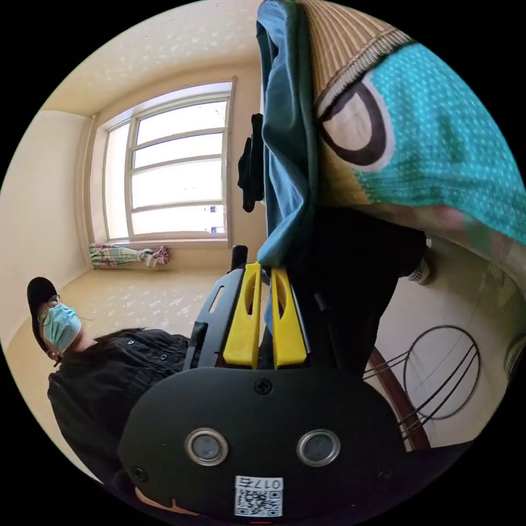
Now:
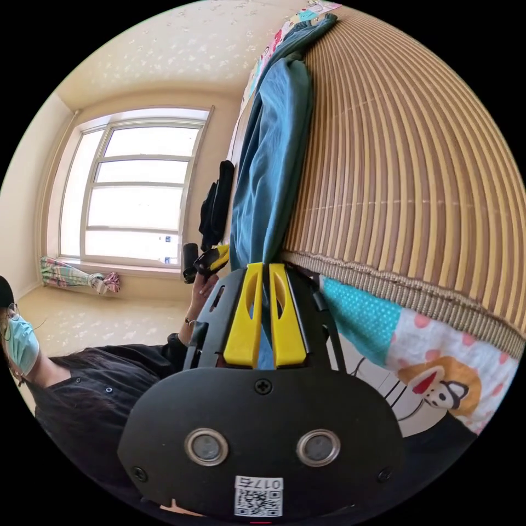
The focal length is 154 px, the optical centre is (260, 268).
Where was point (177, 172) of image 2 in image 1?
[213, 144]
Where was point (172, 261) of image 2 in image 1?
[219, 230]
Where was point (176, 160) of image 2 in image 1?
[210, 133]
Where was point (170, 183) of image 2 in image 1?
[207, 155]
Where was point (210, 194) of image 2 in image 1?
[245, 150]
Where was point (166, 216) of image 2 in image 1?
[208, 188]
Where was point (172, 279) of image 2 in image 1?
[219, 248]
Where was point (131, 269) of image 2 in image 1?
[179, 242]
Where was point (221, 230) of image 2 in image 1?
[261, 181]
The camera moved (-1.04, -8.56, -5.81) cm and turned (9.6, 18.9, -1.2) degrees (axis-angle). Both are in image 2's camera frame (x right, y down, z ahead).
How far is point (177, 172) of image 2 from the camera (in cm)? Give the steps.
In image 1: (213, 144)
Lens distortion: too large to triangulate
Depth by eye ~ 122.0 cm
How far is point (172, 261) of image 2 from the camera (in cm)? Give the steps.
In image 1: (219, 230)
Lens distortion: too large to triangulate
Depth by eye ~ 135.1 cm
